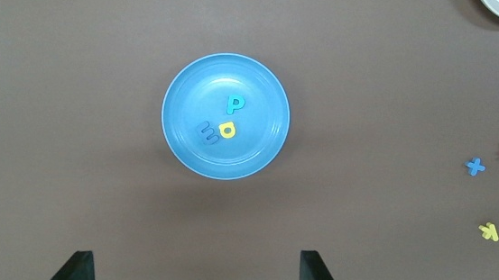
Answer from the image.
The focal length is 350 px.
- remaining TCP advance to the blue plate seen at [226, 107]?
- About 39.8 cm, forward only.
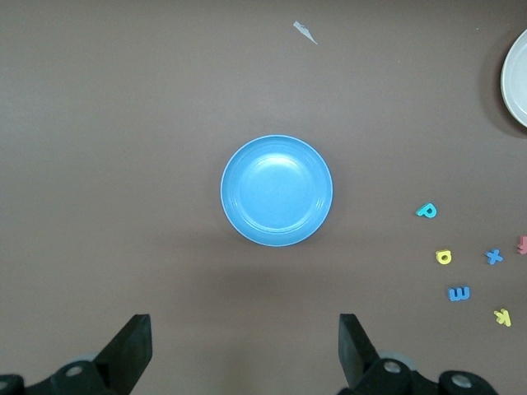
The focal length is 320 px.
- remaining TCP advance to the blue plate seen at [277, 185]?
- About 42.1 cm, forward only.
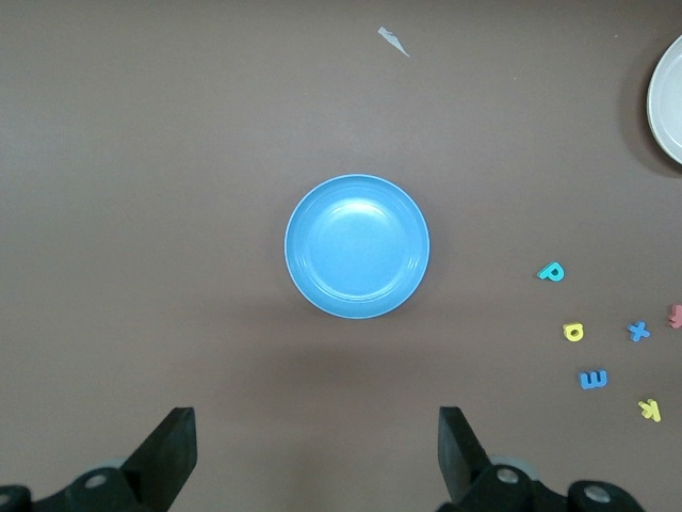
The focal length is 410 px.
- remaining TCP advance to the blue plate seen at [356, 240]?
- About 42.2 cm, forward only.
